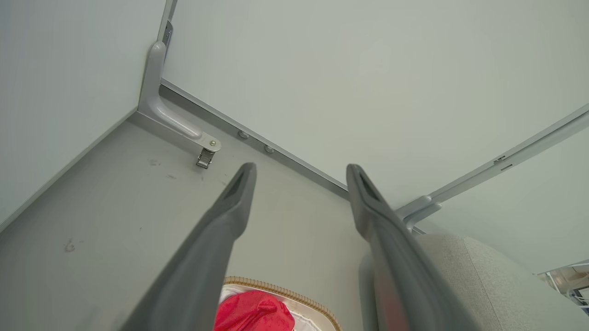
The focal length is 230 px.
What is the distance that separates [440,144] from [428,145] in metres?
0.033

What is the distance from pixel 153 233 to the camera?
1.492 feet

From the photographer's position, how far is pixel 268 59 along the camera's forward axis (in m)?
0.541

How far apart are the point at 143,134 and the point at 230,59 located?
11.58 inches

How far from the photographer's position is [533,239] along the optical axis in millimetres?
928

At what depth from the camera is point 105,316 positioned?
1.123 ft

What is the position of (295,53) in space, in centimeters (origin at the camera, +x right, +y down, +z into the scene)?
(0.0, -24.4, 52.4)

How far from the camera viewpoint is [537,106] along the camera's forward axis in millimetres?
545

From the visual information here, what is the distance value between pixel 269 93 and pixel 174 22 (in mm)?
270

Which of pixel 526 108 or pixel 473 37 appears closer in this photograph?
pixel 473 37

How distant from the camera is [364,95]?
1.899ft

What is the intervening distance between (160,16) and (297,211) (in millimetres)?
592

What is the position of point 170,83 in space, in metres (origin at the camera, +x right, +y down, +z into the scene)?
(-0.343, -0.203, 0.612)

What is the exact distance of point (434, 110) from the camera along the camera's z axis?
23.06 inches

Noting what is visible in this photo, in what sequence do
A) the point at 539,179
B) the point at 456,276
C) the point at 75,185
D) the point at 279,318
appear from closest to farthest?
the point at 279,318
the point at 75,185
the point at 456,276
the point at 539,179

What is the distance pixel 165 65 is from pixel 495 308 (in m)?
0.932

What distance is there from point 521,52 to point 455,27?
0.544ft

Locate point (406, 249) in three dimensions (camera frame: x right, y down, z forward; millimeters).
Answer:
(32, 27, 64)

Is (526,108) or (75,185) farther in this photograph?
(526,108)

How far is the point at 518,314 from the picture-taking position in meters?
0.422

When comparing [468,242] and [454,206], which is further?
[454,206]

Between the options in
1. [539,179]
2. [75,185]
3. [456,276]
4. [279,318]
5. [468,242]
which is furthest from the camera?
[539,179]

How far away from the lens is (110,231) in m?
0.413
